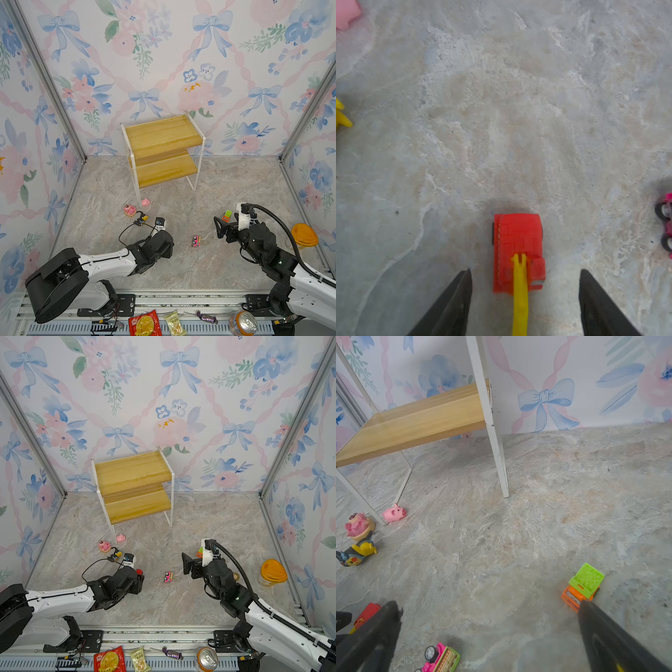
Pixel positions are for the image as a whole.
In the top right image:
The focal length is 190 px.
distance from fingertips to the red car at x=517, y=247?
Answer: 1.5 cm.
